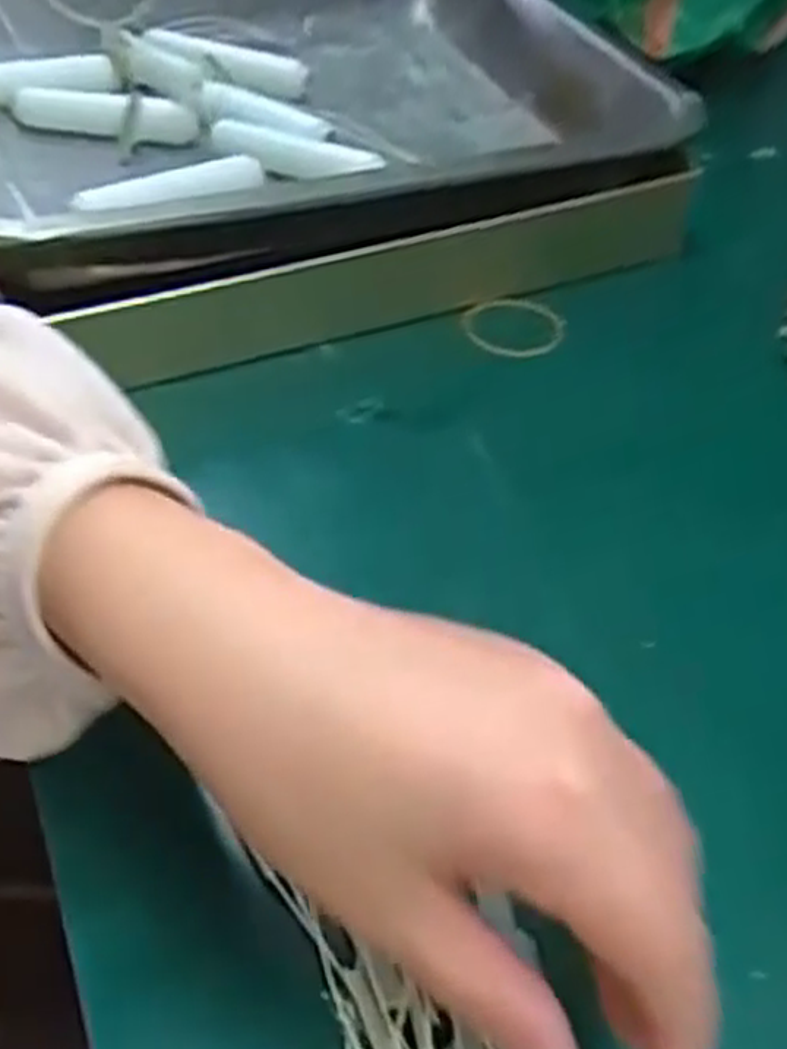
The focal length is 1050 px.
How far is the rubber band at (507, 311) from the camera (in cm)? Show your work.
Endpoints: (461, 329), (566, 329)
True size ~ 4.7 cm
Size in pixels = 566 - 461 = 105 px
Depth = focal length * true size / size in pixels = 1050 * 4.7 / 105 = 47.0 cm
